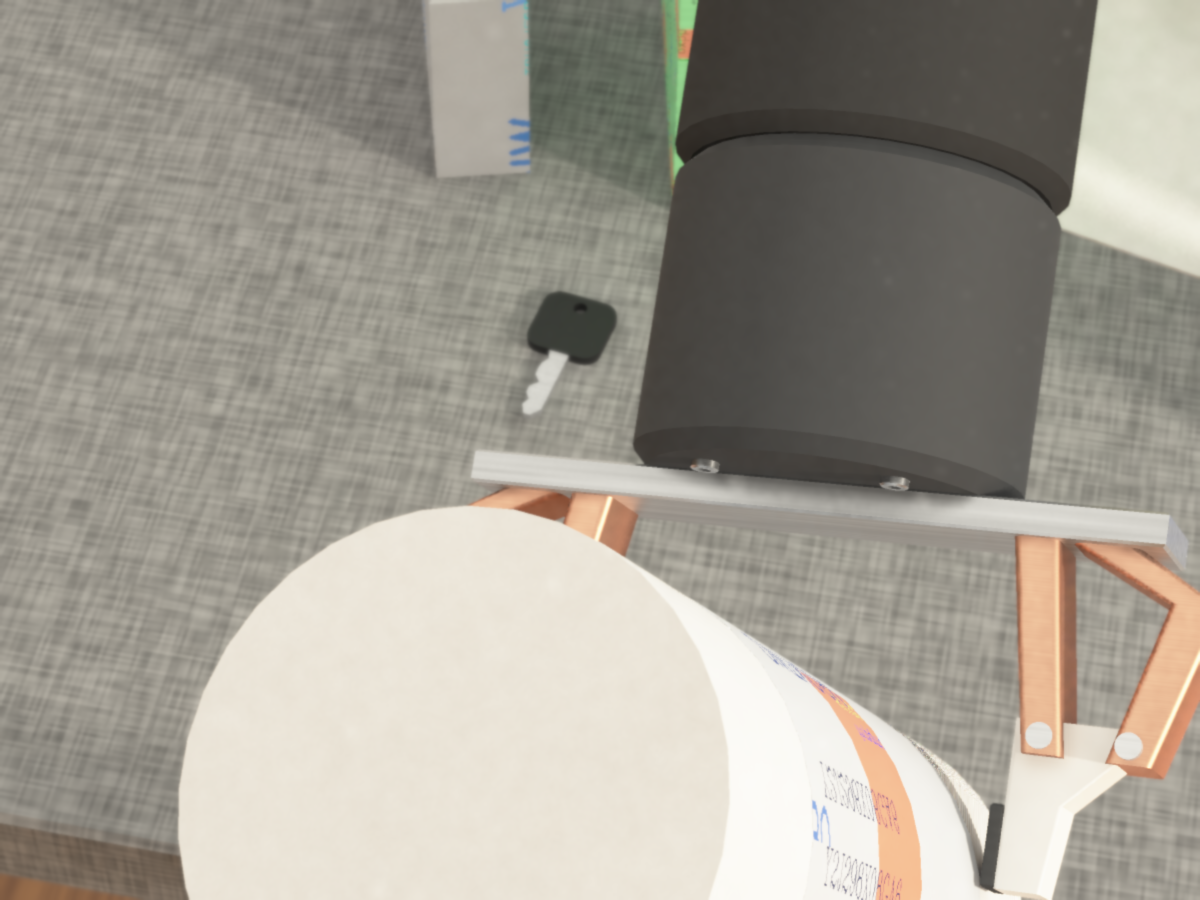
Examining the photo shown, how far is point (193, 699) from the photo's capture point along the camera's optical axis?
0.82 metres

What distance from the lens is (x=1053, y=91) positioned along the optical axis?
1.799 ft

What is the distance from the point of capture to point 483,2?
0.88 meters

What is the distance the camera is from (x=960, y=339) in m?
0.53

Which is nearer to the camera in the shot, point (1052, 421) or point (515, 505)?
point (515, 505)

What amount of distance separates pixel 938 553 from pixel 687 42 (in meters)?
0.16

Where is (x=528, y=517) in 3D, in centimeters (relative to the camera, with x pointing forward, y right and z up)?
(41.1, -0.9, -0.9)

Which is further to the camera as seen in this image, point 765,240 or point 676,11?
point 676,11

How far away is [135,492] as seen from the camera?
2.823 ft

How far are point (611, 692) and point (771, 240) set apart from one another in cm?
15.1

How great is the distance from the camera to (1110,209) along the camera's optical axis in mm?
930

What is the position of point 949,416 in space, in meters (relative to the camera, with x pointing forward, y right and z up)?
(0.530, 0.059, 0.006)

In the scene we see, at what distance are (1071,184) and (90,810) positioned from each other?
0.34m

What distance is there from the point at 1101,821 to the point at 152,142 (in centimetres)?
35.3

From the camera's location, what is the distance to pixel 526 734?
0.40 m

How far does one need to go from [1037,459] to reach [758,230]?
34.9cm

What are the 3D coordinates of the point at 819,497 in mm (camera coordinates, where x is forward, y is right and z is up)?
(547, 38, -8)

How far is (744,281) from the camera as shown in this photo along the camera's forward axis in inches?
21.09

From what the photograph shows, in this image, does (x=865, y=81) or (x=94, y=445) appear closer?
(x=865, y=81)

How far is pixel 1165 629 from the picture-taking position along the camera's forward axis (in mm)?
525

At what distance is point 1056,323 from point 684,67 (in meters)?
0.13
